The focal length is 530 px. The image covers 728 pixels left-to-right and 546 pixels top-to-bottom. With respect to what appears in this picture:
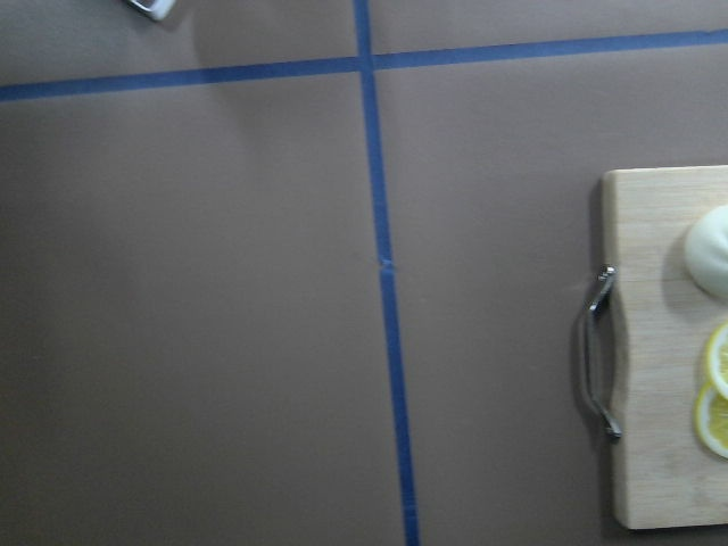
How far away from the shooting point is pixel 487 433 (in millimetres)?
361

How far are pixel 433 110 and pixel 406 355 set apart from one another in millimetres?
165

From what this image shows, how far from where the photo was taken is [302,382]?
0.358 metres

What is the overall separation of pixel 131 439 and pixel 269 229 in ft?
0.559

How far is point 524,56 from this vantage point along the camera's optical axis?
0.354 metres

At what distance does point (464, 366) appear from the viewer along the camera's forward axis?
36.0 cm

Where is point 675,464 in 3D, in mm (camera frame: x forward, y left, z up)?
(348, -205, -125)

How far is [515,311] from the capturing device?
35.9 centimetres

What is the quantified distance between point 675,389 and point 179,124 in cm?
37.2

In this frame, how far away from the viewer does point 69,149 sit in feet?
1.150

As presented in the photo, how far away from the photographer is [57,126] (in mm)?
350

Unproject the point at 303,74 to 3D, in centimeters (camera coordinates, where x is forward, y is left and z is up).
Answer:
(35.2, 4.1, 13.4)

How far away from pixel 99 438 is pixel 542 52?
395 millimetres

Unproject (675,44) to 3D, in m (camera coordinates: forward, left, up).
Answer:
(0.356, -0.210, 0.156)

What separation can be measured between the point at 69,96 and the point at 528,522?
1.386 ft

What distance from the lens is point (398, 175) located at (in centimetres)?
35.5

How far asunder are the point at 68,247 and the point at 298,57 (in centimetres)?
19.9

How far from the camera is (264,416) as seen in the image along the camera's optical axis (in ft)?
1.177
